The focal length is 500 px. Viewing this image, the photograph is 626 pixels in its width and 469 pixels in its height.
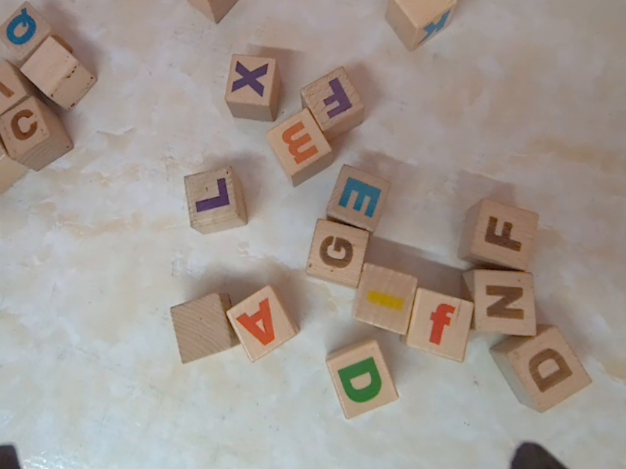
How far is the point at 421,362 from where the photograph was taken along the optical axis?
30.3 cm

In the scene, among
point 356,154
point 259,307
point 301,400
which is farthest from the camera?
point 356,154

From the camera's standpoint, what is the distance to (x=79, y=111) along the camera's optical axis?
1.086 ft

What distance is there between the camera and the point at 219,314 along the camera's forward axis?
27.9 cm

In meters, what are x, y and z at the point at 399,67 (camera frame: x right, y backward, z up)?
(0.054, -0.330, 0.103)

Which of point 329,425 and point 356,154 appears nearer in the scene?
point 329,425

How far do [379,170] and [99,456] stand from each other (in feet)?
0.767

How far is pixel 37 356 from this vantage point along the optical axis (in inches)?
12.06

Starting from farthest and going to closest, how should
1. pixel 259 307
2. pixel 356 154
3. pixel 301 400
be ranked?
pixel 356 154 > pixel 301 400 > pixel 259 307

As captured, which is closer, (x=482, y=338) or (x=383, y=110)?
(x=482, y=338)

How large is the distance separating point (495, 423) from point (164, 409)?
188 mm

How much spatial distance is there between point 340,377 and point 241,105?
0.157m

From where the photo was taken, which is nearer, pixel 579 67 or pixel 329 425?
pixel 329 425

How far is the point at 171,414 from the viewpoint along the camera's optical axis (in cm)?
30.0

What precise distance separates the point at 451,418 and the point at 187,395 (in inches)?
5.94

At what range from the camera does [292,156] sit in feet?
0.956

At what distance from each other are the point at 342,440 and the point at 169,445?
0.100 m

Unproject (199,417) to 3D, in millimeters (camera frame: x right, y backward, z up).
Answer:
(-68, -300, -100)

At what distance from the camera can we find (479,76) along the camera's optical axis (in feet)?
1.077

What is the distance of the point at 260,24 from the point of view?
337 millimetres

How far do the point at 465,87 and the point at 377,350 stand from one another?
0.165 meters

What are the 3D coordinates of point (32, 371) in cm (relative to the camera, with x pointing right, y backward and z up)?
(-17.7, -30.5, -8.0)

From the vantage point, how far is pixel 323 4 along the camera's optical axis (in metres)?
0.339
